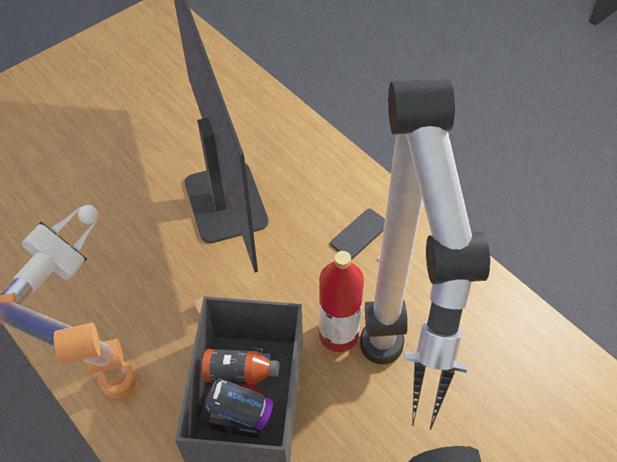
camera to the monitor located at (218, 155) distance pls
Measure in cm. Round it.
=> 167 cm
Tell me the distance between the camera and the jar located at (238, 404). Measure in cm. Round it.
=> 137 cm
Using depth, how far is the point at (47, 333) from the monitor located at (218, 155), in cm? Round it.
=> 58 cm
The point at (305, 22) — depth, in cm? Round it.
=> 338 cm
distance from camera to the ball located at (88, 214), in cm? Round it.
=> 166 cm
